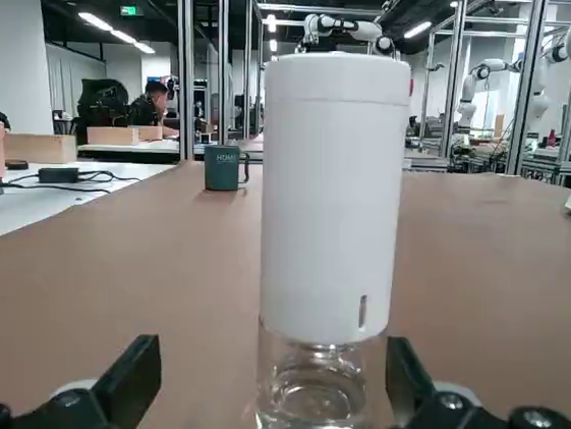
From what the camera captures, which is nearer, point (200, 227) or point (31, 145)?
point (200, 227)

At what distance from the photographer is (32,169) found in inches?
46.27

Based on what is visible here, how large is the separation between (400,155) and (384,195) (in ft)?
0.060

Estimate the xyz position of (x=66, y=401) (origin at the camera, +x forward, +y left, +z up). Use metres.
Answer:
(0.098, 0.054, -0.046)

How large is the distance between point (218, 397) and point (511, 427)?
174mm

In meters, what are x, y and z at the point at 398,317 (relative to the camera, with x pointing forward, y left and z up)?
(0.330, -0.095, -0.087)

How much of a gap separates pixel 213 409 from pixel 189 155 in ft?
4.161

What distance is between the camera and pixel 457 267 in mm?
453

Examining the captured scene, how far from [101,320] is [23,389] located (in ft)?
0.270

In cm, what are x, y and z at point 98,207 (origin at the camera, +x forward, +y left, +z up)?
(69.6, 32.6, 1.3)

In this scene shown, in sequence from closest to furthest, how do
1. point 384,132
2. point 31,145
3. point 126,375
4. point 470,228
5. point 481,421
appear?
point 481,421 → point 126,375 → point 384,132 → point 470,228 → point 31,145

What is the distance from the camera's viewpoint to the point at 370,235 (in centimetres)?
15.7

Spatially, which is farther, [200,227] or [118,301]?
[200,227]

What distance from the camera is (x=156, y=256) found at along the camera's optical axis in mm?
459

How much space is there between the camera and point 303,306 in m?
0.162

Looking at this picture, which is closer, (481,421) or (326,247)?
(481,421)

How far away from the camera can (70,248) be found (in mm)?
479

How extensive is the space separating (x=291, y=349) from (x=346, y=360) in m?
0.024

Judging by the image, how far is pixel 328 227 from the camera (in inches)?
6.02

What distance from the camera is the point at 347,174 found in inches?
5.85

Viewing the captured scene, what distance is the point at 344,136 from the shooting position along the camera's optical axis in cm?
14.5

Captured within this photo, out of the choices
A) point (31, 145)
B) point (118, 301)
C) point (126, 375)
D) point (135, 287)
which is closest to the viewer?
point (126, 375)

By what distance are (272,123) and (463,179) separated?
119.9 cm
